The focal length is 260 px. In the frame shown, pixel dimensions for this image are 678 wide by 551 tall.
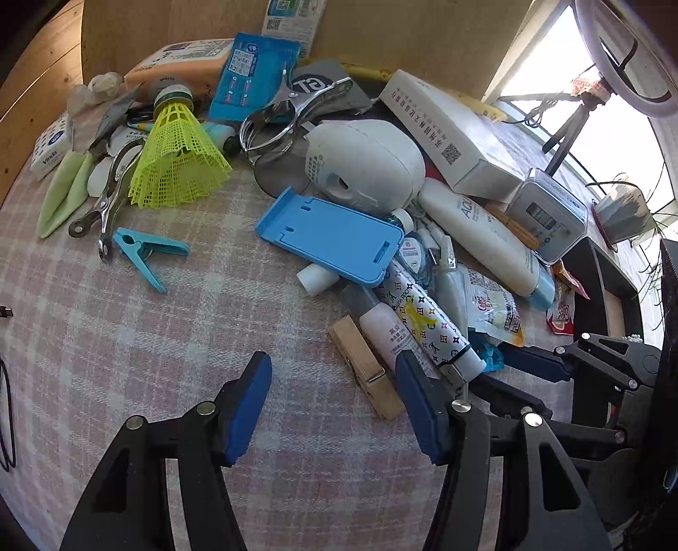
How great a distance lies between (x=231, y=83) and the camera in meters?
0.146

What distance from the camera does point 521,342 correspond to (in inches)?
5.18

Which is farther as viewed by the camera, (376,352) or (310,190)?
(310,190)

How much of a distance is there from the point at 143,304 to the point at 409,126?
0.217 m

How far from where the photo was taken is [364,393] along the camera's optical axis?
12.9 cm

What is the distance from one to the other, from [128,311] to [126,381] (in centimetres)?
3.9

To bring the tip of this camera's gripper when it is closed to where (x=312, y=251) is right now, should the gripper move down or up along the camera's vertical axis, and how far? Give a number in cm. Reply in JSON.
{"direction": "up", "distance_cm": 5.3}

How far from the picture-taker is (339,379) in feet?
0.424

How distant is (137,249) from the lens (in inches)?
4.44

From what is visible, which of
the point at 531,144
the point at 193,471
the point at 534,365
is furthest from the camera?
the point at 531,144

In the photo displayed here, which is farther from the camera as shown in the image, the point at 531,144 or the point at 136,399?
the point at 531,144

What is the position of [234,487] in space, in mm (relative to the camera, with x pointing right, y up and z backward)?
(-52, -103, -98)

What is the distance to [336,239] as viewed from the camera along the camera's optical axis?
0.129 meters

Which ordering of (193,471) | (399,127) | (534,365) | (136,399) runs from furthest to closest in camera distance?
(399,127) > (534,365) > (136,399) > (193,471)

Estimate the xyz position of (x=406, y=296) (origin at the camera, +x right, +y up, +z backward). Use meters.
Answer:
(0.036, -0.005, -0.129)

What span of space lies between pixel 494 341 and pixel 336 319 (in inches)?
3.76

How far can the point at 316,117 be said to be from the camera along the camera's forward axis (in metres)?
0.167

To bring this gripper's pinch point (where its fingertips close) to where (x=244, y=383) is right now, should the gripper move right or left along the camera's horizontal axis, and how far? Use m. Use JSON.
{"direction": "left", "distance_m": 0.034}

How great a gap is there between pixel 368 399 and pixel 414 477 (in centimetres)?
6.1

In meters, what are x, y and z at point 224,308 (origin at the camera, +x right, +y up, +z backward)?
(-0.058, -0.011, -0.127)

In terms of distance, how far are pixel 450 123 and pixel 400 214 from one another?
8.2 centimetres

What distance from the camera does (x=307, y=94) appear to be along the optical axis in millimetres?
148

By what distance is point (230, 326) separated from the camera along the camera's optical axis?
125mm

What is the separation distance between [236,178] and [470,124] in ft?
0.611

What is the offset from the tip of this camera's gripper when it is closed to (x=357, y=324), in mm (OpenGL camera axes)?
(12, 16, -4)

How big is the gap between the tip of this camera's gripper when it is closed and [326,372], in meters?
0.010

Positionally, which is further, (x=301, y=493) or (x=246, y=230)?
(x=246, y=230)
